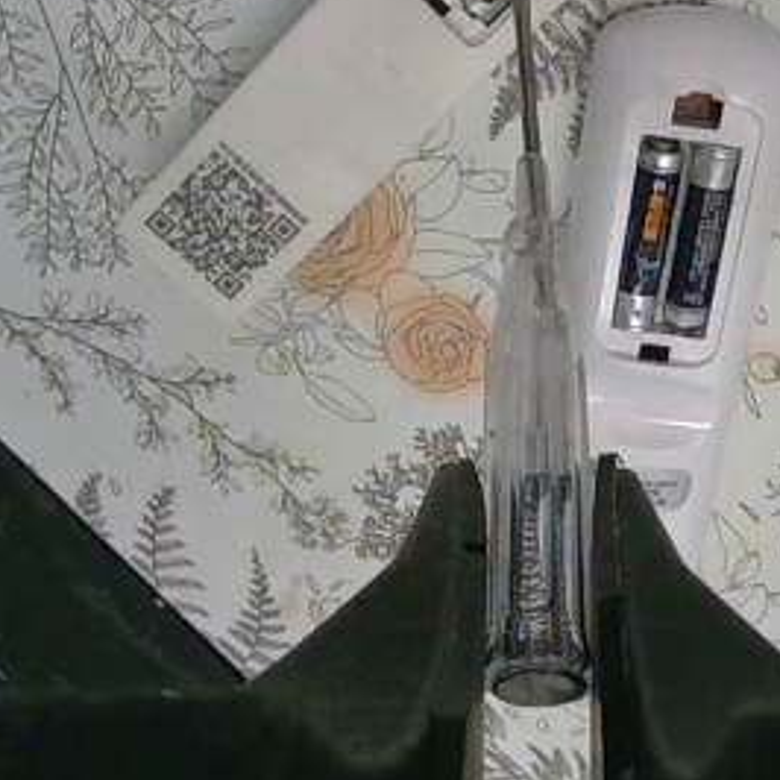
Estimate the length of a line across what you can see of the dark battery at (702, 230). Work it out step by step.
Real size ≈ 4.3 cm
Endpoints: (684, 331), (718, 144)
Size in pixels = √((718 - 684)² + (331 - 144)²) = 190 px
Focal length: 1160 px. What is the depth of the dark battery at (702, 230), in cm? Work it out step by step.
Distance from the camera = focal length · real size / size in pixels = 1160 · 4.3 / 190 = 26.3 cm
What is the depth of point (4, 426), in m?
0.304
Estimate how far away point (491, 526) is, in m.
0.128
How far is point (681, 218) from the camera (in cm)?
25.1
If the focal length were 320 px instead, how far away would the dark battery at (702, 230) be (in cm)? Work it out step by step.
Distance from the camera = focal length · real size / size in pixels = 320 · 4.3 / 190 = 7.2 cm
